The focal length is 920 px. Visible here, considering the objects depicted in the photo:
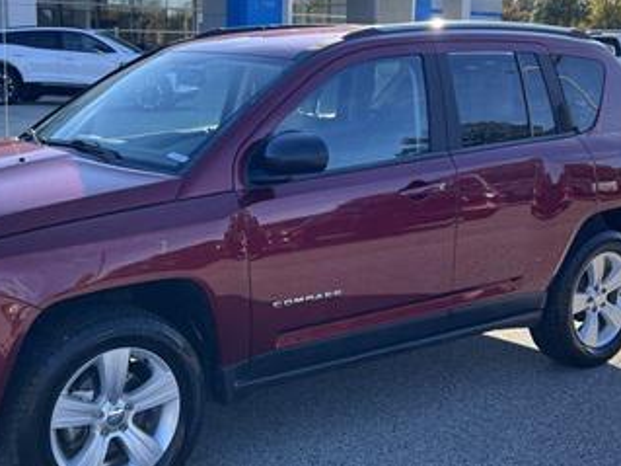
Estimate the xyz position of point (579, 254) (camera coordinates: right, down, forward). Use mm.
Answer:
(1399, 109, 4936)

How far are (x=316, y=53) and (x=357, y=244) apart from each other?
0.86m

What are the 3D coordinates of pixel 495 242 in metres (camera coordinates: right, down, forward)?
(0.88, 0.04, 4.49)

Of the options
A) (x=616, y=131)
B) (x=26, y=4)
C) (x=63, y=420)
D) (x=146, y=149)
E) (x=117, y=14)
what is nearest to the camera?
(x=63, y=420)

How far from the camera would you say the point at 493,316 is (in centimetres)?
461

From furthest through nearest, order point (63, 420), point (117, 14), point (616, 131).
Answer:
1. point (117, 14)
2. point (616, 131)
3. point (63, 420)

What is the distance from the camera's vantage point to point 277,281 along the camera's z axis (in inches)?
146

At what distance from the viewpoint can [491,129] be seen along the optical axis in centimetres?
457

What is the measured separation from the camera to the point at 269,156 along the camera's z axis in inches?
140

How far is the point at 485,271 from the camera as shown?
450 cm

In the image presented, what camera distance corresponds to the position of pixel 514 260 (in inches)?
182

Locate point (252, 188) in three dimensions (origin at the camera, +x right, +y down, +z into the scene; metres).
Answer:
(-0.23, -0.18, 3.63)

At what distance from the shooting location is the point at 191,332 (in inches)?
146

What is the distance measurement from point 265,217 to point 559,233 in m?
1.86

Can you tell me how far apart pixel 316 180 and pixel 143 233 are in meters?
0.83

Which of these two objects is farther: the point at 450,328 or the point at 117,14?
the point at 117,14

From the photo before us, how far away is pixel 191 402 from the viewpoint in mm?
3585

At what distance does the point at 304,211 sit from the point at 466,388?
5.18 feet

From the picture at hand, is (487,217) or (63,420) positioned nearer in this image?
(63,420)

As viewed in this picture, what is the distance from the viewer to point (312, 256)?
378 centimetres

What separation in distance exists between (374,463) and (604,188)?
205 cm

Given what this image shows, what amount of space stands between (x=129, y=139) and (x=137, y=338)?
1.11m

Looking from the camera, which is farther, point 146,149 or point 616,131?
point 616,131
